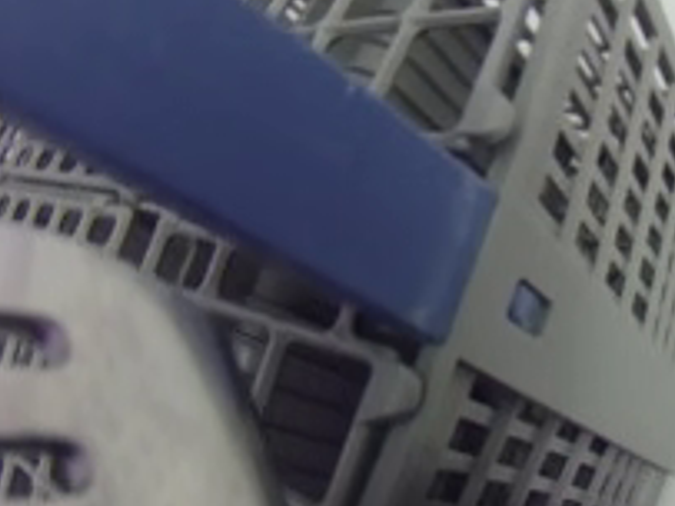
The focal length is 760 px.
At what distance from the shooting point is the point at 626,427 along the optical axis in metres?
0.128

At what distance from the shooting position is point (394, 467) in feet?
0.273

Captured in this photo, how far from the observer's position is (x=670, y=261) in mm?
141

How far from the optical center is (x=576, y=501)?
0.402 ft

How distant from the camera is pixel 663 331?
0.456 feet

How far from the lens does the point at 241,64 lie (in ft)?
0.217

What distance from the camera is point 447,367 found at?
86 millimetres

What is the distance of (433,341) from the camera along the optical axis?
8.4 centimetres
